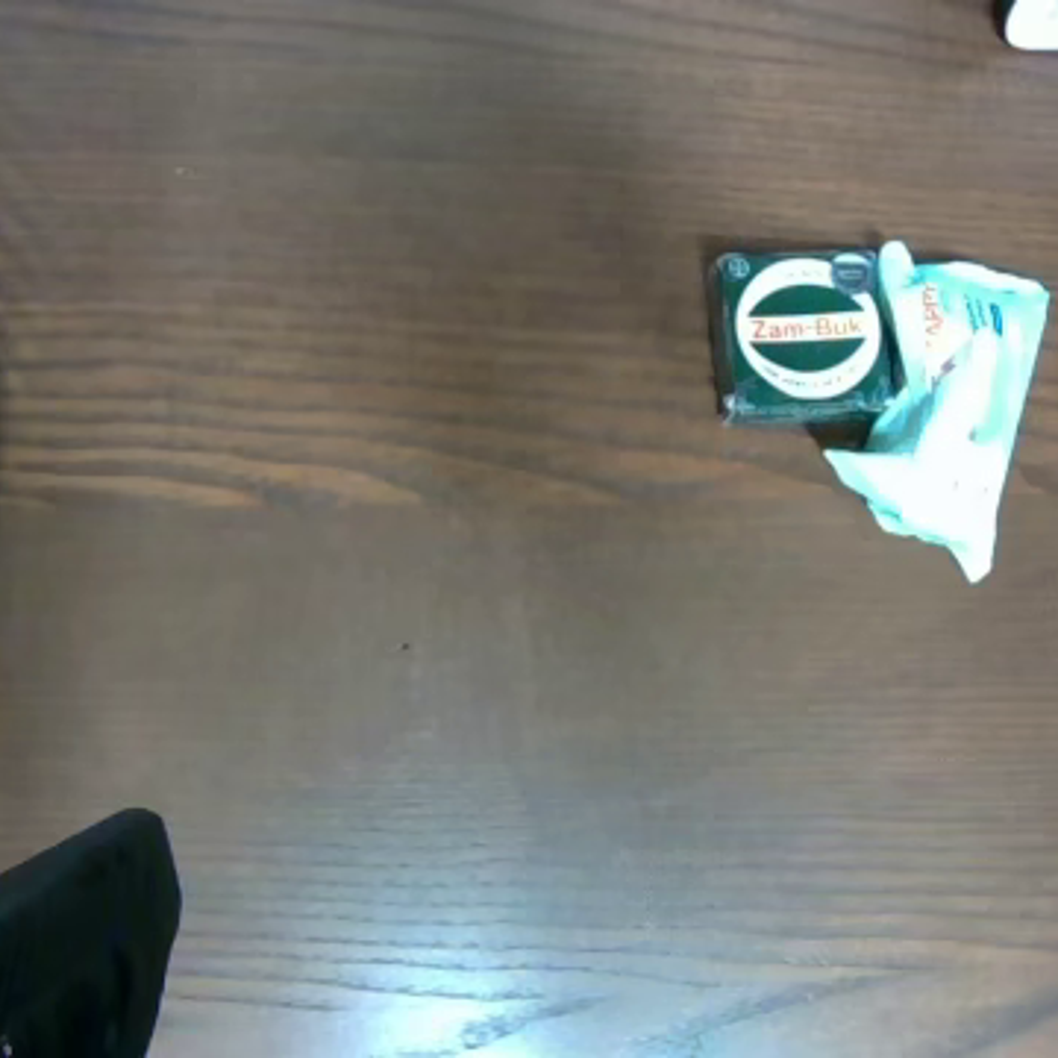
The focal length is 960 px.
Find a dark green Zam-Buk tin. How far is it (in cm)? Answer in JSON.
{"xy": [806, 354], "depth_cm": 36.1}
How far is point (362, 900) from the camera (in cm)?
33.9
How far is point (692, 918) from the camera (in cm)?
34.9
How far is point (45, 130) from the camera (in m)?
0.373
